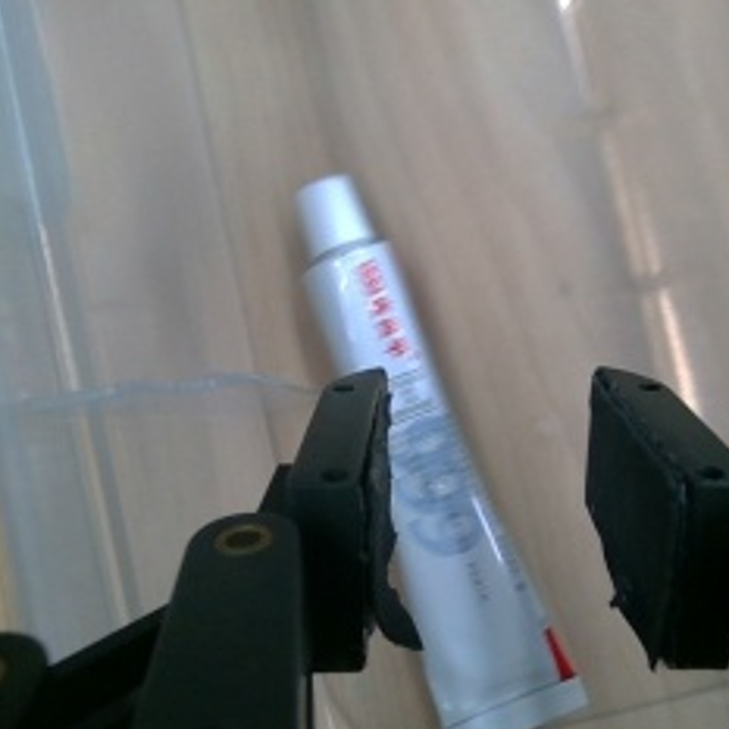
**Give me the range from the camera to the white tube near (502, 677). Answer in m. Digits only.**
0.16

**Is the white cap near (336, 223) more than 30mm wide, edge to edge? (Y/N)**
N

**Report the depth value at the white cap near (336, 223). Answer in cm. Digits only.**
15

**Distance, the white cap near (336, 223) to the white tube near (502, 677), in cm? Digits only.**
11

